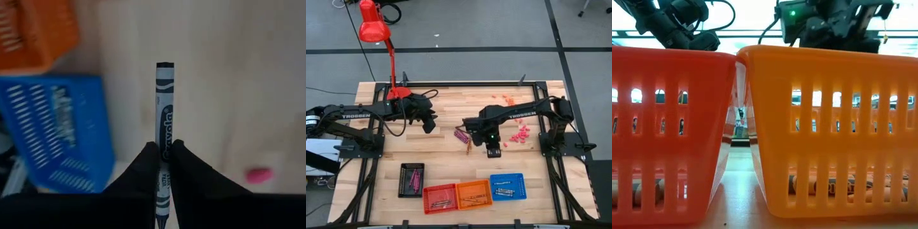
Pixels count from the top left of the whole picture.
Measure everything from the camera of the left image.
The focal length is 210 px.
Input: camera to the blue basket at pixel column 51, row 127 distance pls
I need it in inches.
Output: Around 11.0 inches.
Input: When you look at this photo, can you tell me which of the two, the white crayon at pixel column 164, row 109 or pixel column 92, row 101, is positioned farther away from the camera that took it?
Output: Pixel column 92, row 101 is more distant.
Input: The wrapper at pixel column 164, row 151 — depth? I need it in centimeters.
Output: Depth: 9.9 centimeters.
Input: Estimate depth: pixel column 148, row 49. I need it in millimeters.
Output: Roughly 193 millimeters from the viewpoint.
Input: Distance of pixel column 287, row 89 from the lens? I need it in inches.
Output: 6.5 inches, roughly.
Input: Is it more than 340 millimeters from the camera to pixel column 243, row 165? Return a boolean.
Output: false
